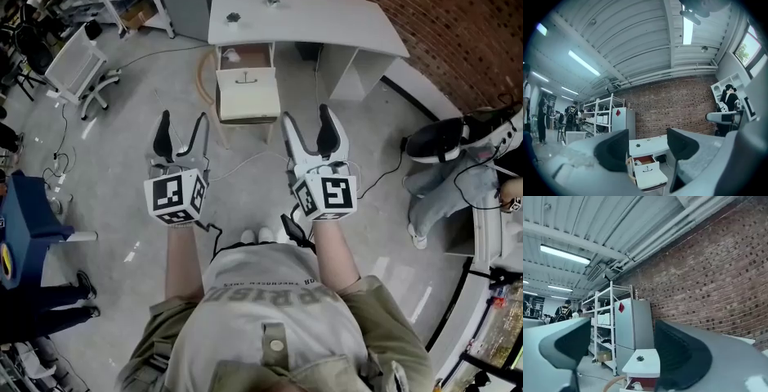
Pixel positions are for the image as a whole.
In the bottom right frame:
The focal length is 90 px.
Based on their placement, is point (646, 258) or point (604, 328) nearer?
point (646, 258)

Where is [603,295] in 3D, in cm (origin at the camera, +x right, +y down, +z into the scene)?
(-113.1, 6.6, 240.3)

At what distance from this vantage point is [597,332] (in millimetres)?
2271

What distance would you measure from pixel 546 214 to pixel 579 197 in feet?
2.57

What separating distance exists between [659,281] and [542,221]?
2.64m

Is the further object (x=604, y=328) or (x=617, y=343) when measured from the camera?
(x=604, y=328)

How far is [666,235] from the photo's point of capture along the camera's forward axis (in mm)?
1506

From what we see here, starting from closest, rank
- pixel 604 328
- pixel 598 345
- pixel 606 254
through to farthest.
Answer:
pixel 606 254 < pixel 598 345 < pixel 604 328

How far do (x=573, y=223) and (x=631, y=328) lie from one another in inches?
84.88

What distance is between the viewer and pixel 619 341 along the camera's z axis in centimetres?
160.7

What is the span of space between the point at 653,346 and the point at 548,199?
311.7 centimetres

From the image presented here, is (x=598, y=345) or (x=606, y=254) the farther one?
(x=598, y=345)

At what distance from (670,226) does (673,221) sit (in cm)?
8.2

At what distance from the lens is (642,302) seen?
1.76 m

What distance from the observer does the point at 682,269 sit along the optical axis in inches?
61.91

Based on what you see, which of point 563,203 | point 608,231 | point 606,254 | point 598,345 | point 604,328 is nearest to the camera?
point 563,203

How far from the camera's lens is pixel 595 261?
241.8cm

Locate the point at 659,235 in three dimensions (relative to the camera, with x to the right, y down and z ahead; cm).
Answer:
(28.5, -99.6, 148.8)

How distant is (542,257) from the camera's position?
5.230ft

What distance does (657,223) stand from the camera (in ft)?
5.15

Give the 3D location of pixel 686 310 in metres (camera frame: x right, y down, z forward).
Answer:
(0.643, 0.273, 1.514)

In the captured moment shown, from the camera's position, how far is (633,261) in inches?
81.33

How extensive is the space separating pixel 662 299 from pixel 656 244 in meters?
1.04
